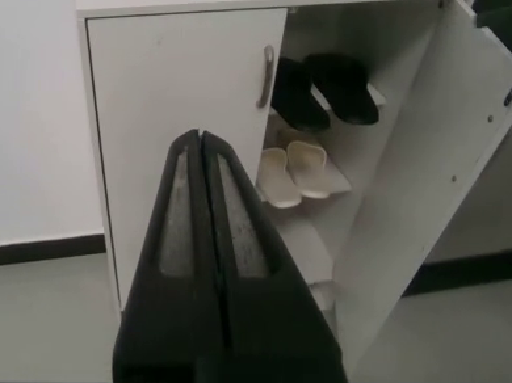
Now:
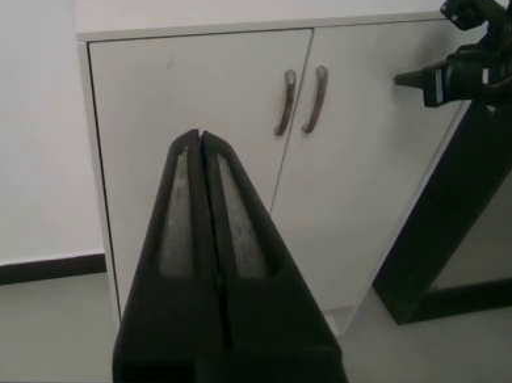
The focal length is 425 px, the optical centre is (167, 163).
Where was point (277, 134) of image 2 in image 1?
[259, 106]
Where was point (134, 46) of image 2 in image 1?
[128, 23]
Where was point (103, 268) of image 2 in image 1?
[102, 249]
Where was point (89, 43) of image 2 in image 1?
[88, 20]
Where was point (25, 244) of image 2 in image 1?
[28, 224]
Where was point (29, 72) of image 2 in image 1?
[32, 56]
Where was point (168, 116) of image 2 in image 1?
[160, 89]
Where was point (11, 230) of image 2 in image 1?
[14, 210]
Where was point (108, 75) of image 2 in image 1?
[104, 50]
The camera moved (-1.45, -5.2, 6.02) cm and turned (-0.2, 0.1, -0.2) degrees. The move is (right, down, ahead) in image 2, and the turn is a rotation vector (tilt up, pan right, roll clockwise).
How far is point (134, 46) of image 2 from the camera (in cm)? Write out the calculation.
Same point in image 1: (128, 23)
Lens distortion: small
With the camera's turn undone = (128, 23) rotated by (0.2, -0.1, 0.2) degrees = (128, 21)
Parallax in y = 21 − 46 = -25 px
Pixels from centre = 21 − 163 = -142 px
Depth = (focal length × move down − pixels from centre × move ahead) ÷ parallax = (425 × (-5.2) − (-142) × 6.02) ÷ (-25) = (-2210 − (-854.84)) ÷ (-25) = -1355.16 ÷ (-25) = 54.2 cm
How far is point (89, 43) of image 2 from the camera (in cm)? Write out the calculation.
Same point in image 1: (88, 20)
Lens distortion: small
With the camera's turn undone = (88, 20) rotated by (0.2, -0.1, 0.2) degrees = (88, 18)
Parallax in y = 18 − 43 = -25 px
Pixels from centre = 18 − 163 = -145 px
Depth = (focal length × move down − pixels from centre × move ahead) ÷ parallax = (425 × (-5.2) − (-145) × 6.02) ÷ (-25) = (-2210 − (-872.9)) ÷ (-25) = -1337.1 ÷ (-25) = 53.5 cm
